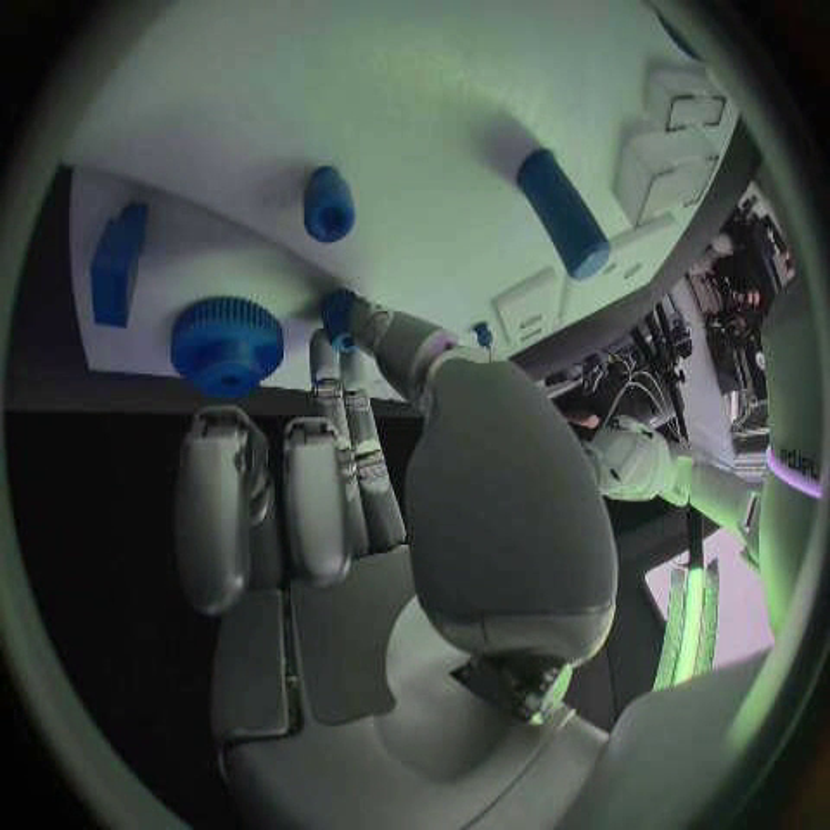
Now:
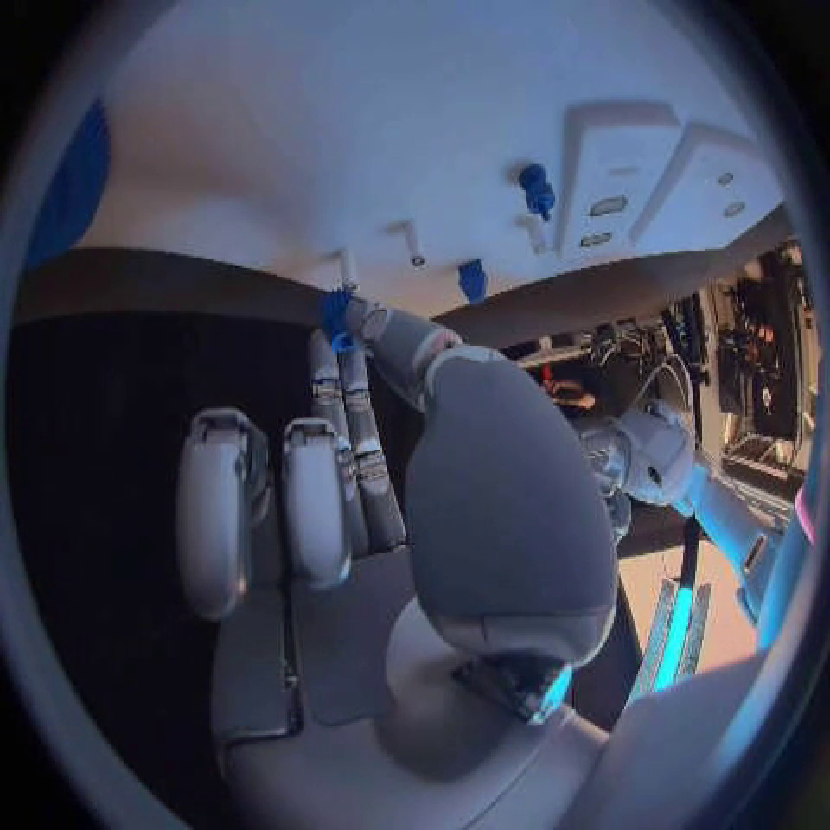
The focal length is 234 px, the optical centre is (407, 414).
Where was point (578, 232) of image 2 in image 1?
[518, 335]
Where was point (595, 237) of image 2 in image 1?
[532, 332]
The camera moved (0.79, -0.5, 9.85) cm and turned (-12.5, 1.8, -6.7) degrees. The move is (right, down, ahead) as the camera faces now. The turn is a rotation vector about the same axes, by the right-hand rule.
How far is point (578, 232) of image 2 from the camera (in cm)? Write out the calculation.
In image 1: (518, 335)
Lens distortion: too large to triangulate
Depth by eye ≈ 11.0 cm
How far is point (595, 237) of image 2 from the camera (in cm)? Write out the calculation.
In image 1: (532, 332)
Lens distortion: too large to triangulate
Depth by eye ≈ 11.3 cm
